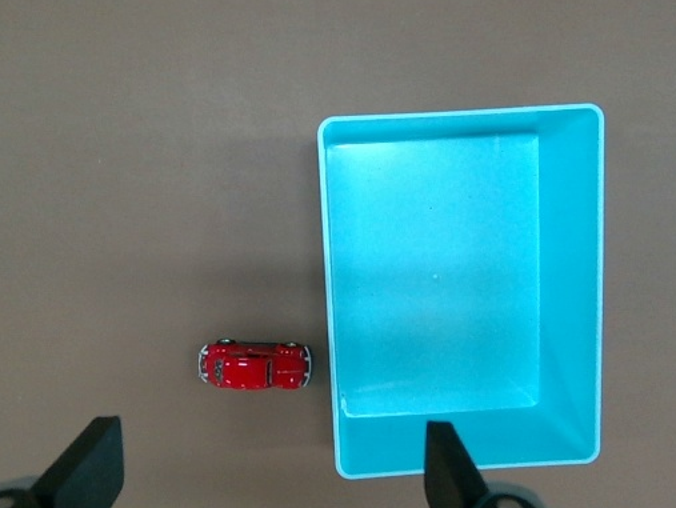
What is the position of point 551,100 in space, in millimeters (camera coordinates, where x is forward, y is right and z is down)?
(536, 219, -158)

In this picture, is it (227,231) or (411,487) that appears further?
(411,487)

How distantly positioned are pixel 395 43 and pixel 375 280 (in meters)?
0.243

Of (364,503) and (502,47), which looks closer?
(502,47)

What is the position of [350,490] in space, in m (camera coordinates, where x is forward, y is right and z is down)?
(0.576, 0.013, 0.262)

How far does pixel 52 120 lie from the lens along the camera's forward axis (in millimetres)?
506

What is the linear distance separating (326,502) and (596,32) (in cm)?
57.5

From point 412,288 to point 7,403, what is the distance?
45.4 centimetres

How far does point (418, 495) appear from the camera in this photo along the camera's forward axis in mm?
581

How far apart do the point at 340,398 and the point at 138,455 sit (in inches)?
9.10

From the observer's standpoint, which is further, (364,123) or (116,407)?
(116,407)

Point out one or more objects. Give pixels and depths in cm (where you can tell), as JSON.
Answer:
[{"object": "box", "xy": [459, 124]}, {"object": "toy", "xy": [256, 366], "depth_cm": 51.2}]

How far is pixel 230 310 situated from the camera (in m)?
0.543

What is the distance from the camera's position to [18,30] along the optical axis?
1.618 ft

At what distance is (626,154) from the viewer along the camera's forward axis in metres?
0.548

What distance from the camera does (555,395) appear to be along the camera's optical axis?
21.04 inches

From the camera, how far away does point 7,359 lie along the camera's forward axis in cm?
53.3

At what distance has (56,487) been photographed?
0.112 m
